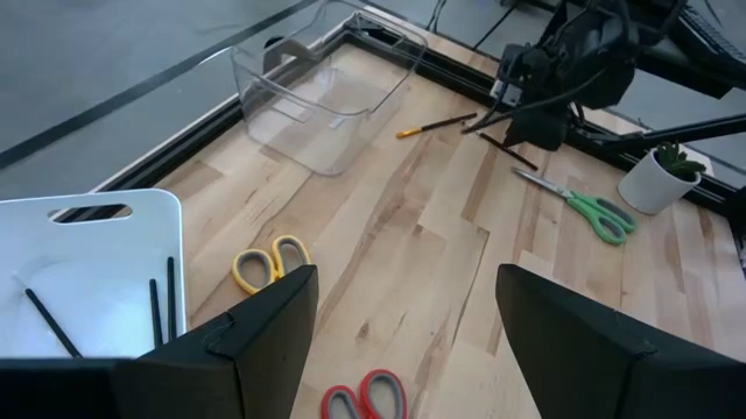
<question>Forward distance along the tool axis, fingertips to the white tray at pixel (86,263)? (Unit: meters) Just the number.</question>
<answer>0.206</answer>
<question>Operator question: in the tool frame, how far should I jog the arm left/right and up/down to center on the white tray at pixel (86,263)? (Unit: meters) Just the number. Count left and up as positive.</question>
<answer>[0.274, -0.104]</answer>
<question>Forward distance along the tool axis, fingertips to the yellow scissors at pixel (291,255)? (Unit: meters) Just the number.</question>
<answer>0.258</answer>
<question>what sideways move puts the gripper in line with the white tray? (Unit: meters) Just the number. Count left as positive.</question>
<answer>0.274</answer>
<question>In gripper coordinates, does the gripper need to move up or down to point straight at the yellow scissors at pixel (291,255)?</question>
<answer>down</answer>
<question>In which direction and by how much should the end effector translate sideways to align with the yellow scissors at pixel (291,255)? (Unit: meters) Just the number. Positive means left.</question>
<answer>0.099</answer>
